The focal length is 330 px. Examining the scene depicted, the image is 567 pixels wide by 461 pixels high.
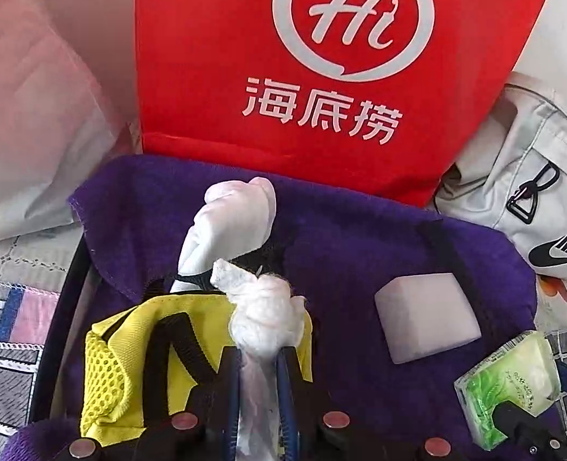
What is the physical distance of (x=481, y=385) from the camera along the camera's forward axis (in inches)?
6.54

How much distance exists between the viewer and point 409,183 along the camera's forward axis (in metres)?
0.24

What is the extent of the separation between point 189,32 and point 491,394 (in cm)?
27.4

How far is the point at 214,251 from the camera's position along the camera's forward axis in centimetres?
14.2

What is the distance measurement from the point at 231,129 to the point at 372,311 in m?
0.15

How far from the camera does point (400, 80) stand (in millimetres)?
172

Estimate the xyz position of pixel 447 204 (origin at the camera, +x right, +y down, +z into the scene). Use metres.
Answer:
(0.161, -0.030, 0.298)

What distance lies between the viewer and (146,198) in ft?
0.65

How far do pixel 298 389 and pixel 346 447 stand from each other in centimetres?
2.6

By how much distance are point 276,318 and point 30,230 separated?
17.6 centimetres

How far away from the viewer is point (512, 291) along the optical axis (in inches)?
9.11

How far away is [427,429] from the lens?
16.5 centimetres

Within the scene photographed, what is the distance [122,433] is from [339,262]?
0.17 m

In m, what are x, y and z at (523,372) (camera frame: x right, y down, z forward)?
(0.164, 0.086, 0.163)

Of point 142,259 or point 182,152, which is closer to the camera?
point 142,259

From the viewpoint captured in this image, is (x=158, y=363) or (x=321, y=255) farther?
(x=321, y=255)

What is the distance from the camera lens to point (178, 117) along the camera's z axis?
19.2 cm

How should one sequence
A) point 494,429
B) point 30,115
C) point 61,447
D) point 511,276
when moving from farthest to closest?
point 511,276 > point 494,429 > point 30,115 > point 61,447

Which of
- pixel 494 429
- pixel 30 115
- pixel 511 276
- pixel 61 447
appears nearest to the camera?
pixel 61 447

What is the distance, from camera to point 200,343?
0.13 metres

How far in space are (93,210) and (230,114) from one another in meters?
0.10

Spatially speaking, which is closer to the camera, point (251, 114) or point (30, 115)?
point (30, 115)

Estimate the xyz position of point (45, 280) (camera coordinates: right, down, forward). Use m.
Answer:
(-0.150, 0.027, 0.169)
